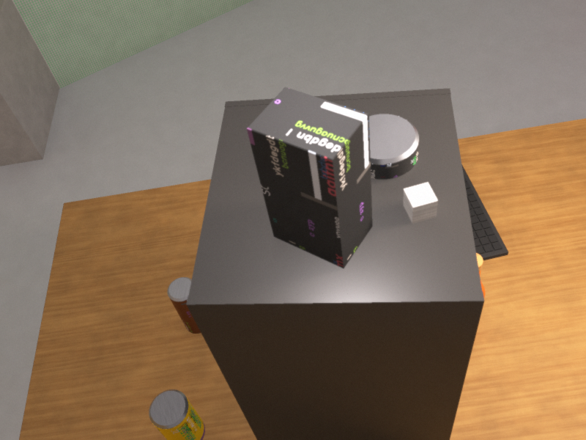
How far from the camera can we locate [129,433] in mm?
1071

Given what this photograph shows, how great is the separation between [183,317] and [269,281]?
21.27 inches

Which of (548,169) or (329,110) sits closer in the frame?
(329,110)

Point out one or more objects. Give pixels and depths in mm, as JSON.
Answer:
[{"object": "box", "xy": [315, 173], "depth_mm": 532}, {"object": "cube", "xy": [420, 202], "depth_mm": 640}, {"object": "can", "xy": [392, 146], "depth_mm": 689}]

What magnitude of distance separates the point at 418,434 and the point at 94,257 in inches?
31.86

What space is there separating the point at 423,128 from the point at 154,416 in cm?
61.9

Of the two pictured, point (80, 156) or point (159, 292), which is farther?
point (80, 156)

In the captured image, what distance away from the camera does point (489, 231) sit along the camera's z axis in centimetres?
122.4

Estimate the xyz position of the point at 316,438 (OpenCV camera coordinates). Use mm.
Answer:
(37, 350, 949)

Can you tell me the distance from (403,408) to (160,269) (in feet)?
2.171

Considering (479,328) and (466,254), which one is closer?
(466,254)

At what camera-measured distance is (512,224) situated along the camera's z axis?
4.096 feet

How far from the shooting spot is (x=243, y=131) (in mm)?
788

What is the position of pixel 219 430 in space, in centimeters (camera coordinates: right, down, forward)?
(-13.1, 37.6, 105.2)

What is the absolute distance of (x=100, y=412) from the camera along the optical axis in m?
1.102

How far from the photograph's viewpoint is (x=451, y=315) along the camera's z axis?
616 millimetres

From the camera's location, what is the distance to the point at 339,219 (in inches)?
22.38

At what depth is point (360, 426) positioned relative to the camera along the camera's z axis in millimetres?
894
